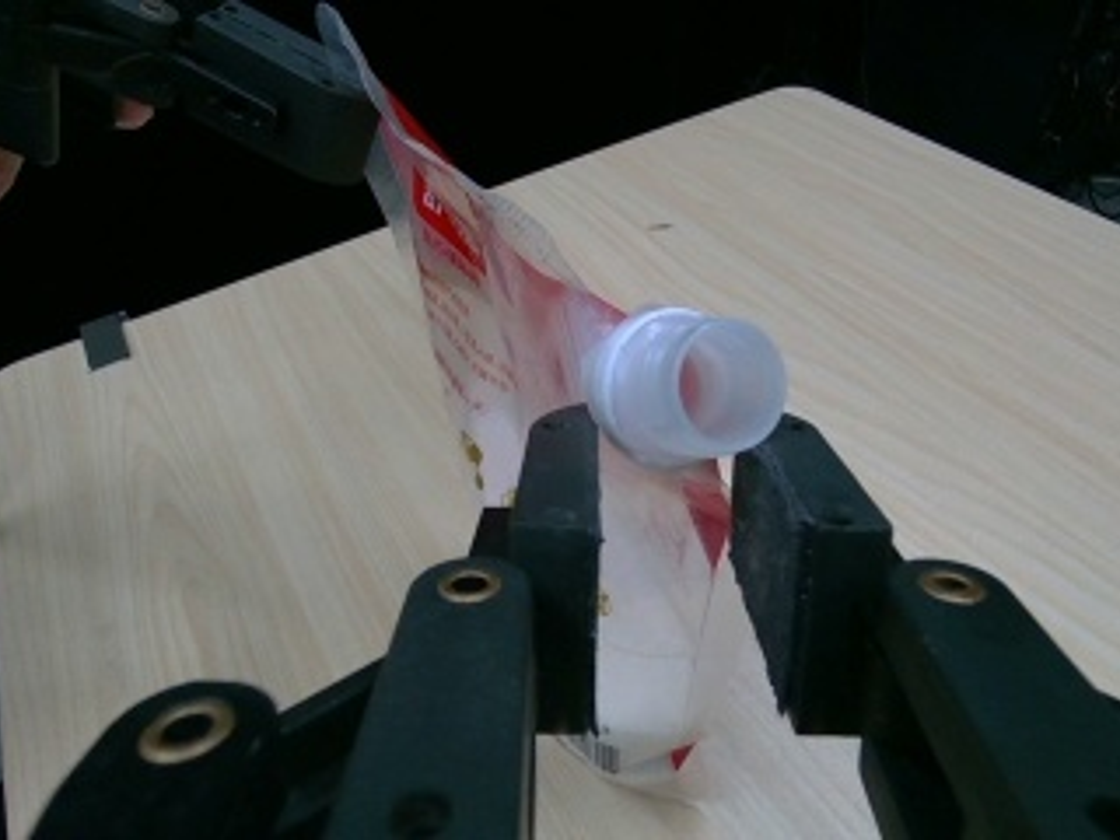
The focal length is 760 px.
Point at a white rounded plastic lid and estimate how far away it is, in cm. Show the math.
Location: (680, 372)
Endpoints: (686, 309), (686, 460)
Size in pixels = 460 - 309 = 151 px
Physical size: about 1.7 cm
Distance = focal length * physical size / size in pixels = 760 * 1.7 / 151 = 8.6 cm
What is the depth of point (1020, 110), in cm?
135.2
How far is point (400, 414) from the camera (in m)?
0.368
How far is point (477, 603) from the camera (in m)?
0.064
